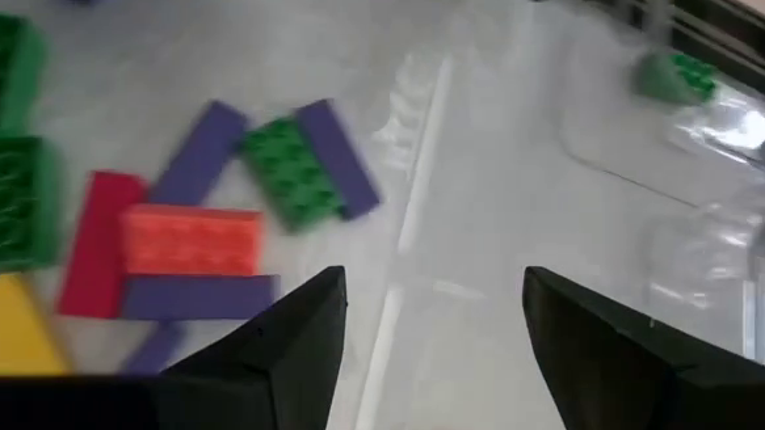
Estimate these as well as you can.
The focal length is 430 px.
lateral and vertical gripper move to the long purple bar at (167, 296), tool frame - 12.5 centimetres to the left, 5.9 centimetres down
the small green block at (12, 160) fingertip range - 22.6 centimetres
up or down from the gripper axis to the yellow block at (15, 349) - down
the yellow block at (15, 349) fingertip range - 20.8 centimetres
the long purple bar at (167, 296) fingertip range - 16.8 centimetres
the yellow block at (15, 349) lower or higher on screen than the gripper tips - lower
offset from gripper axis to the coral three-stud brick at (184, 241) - 11.5 centimetres to the left, 3.1 centimetres down
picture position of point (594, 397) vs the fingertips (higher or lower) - lower
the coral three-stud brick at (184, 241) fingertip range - 15.7 centimetres
